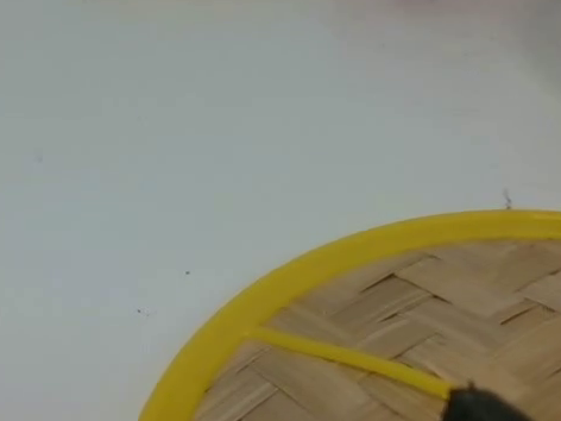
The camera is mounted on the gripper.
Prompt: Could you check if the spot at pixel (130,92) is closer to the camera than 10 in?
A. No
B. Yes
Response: A

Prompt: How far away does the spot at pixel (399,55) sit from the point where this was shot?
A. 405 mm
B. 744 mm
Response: A

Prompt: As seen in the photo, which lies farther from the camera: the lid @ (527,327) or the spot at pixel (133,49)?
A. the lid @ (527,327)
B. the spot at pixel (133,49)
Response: B

